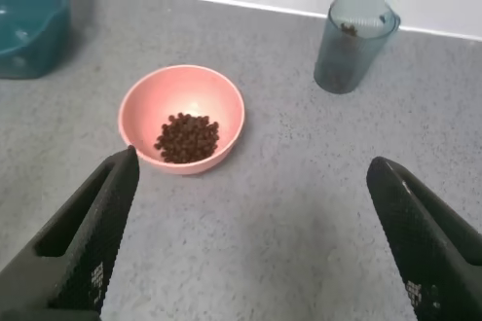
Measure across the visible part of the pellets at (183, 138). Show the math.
Actual size: about 8.3 cm
Edges: (157, 138), (218, 138)
Size in the image = 218 - 157 = 61 px
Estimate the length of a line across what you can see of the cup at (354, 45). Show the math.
Actual size: about 7.4 cm
Edges: (322, 38), (379, 51)
Size in the image = sqrt((379 - 322)^2 + (51 - 38)^2) = 58 px
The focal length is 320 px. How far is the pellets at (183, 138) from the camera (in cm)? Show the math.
Depth = focal length * actual size / size in the image = 320 * 8.3 / 61 = 43.5 cm
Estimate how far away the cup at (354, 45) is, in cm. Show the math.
Depth = focal length * actual size / size in the image = 320 * 7.4 / 58 = 40.8 cm
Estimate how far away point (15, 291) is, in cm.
6.6
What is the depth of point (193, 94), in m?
0.431
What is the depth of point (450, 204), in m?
0.397
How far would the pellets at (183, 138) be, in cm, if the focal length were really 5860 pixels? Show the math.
Depth = focal length * actual size / size in the image = 5860 * 8.3 / 61 = 797.3 cm
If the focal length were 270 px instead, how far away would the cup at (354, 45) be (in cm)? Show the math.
Depth = focal length * actual size / size in the image = 270 * 7.4 / 58 = 34.4 cm
